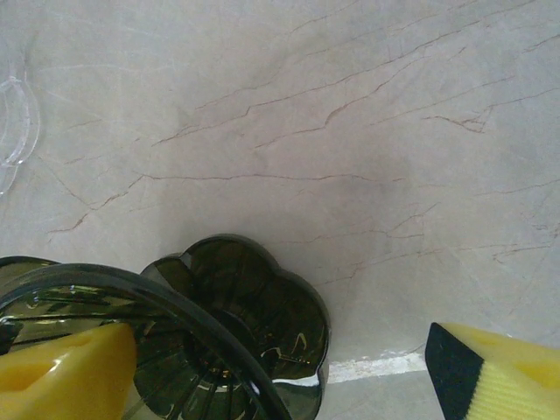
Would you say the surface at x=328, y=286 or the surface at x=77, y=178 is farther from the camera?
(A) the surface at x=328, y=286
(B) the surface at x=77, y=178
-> B
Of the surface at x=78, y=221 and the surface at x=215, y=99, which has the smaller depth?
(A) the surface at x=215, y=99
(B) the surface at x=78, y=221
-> A
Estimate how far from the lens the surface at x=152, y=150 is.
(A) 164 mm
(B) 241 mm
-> A
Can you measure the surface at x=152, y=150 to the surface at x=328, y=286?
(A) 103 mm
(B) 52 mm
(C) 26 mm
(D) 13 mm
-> A
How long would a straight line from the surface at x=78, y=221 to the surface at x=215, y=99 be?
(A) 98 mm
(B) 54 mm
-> A
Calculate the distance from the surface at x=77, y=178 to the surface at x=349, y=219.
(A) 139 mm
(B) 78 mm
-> A
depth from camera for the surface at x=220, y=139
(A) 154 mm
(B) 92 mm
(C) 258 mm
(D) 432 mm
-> A
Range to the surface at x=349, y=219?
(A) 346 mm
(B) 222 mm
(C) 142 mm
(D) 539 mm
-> C
